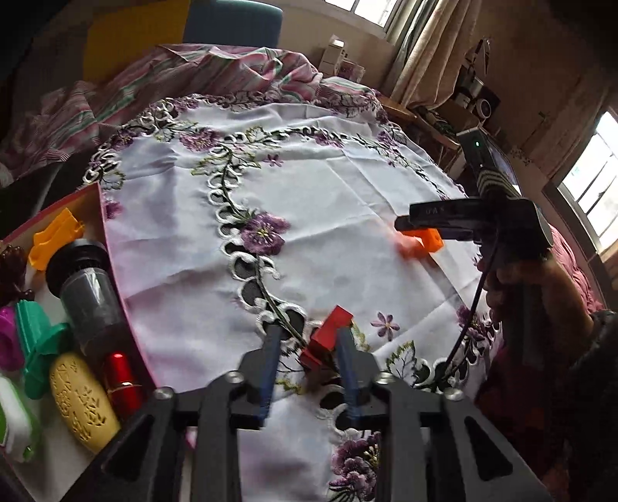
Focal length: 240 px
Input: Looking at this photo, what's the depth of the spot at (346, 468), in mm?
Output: 123 millimetres
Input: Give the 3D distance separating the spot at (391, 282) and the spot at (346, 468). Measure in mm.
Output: 183 millimetres
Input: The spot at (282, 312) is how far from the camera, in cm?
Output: 18 centimetres
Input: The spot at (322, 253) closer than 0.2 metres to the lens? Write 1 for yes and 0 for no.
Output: 0
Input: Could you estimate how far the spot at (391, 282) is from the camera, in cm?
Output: 24 centimetres
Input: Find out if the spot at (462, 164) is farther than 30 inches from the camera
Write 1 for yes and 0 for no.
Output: 1
